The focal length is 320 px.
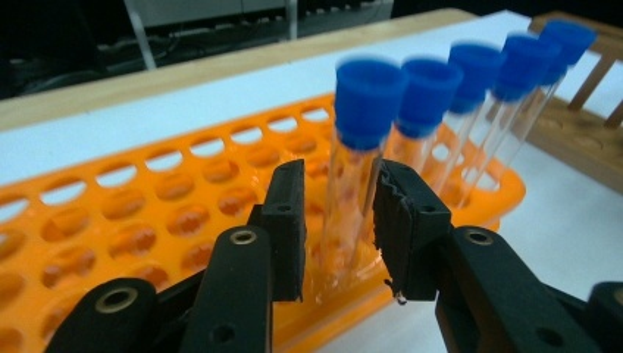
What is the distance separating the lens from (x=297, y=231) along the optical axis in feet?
0.237

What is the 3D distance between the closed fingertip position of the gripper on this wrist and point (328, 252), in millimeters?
21

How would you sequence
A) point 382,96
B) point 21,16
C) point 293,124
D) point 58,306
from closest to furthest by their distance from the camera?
point 382,96 → point 58,306 → point 293,124 → point 21,16

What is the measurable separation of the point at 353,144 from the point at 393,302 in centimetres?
11.7

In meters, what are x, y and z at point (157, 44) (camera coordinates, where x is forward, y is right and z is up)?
(1.745, -0.842, 0.727)

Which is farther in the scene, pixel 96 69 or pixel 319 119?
pixel 96 69

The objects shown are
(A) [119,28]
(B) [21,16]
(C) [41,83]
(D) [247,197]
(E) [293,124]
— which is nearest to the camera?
(D) [247,197]

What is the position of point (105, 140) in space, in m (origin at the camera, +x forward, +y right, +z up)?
(0.246, -0.160, 0.028)

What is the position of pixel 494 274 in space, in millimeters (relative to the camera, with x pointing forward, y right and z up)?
(58, 34, -18)

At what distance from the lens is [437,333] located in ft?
0.497

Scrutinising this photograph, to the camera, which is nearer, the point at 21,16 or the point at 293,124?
the point at 293,124

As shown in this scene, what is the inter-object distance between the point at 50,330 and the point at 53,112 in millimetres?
274

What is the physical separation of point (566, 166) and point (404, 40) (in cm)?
25.0

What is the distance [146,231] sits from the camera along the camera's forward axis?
0.133m

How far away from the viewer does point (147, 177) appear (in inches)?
6.00

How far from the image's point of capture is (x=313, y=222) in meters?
0.138

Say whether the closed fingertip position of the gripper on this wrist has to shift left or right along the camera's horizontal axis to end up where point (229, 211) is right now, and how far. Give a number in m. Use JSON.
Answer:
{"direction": "left", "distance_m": 0.047}

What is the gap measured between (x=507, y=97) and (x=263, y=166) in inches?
4.29

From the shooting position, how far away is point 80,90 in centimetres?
33.2

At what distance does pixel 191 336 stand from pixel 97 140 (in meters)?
0.254

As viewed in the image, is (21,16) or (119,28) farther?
(119,28)

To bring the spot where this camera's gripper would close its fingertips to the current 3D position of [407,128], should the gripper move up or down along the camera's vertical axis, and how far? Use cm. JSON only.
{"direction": "up", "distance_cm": 2.1}

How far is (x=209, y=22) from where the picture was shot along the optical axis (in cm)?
193.5

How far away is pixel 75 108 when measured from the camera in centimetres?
30.7

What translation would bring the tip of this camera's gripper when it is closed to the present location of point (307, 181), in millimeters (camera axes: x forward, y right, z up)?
(42, -12, 4)

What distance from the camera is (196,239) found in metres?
0.129

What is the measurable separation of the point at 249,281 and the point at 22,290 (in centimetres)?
11.1
